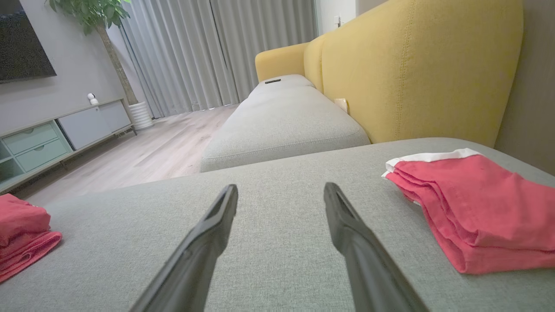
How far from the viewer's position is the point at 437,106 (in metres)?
0.517

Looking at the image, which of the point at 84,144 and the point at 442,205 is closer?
the point at 442,205

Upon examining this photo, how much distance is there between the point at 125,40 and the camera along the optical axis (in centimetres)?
321.3

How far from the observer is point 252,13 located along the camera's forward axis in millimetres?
3078

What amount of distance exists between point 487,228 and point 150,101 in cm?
439.7

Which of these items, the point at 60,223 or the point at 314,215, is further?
the point at 60,223

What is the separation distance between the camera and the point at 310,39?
126.71 inches

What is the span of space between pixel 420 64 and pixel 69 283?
733 mm

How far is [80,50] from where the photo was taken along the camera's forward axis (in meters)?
2.496

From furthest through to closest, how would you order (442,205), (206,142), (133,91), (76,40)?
(133,91)
(76,40)
(206,142)
(442,205)

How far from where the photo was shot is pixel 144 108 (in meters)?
3.058

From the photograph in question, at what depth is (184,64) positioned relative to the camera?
339.0 cm

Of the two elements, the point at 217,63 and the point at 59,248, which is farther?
the point at 217,63

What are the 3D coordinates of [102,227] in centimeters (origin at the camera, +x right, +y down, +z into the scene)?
(-28.5, 8.8, 34.1)

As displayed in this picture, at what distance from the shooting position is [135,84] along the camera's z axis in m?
3.380

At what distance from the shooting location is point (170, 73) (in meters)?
3.441

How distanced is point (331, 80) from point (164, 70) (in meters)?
3.277

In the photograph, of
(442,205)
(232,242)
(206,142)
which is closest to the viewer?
(442,205)

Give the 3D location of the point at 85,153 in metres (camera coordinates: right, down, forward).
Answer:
(-2.281, -0.234, 2.470)

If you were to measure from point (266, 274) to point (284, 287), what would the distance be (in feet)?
0.072

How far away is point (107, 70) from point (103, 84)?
235mm

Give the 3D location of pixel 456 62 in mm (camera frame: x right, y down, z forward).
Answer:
(404, -251, 467)

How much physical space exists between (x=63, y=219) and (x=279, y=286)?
1.514ft
